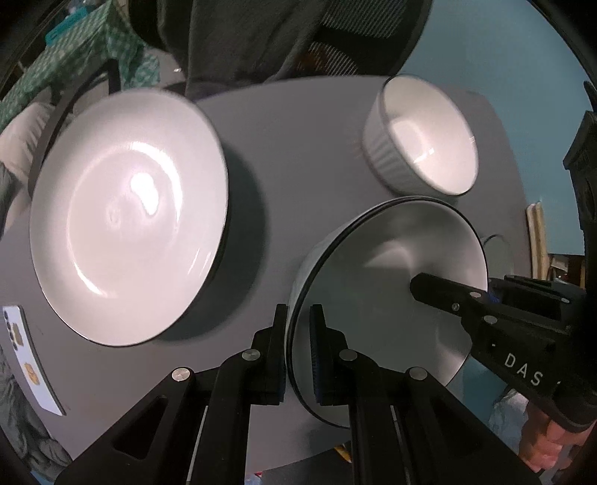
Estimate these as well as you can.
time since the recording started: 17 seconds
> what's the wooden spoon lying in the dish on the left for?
there's no spoon in it, the dish on the left is empty.
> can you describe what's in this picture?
a black gripper reaches over a grey table with a few pieces of white dishware on it, and a chair with dark cloth over it is at the far side.
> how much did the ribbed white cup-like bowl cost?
can't tell from the photo.
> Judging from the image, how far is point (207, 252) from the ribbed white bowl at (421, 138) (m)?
Best guess: 0.231 metres.
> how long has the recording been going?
it's been going for 17 seconds.
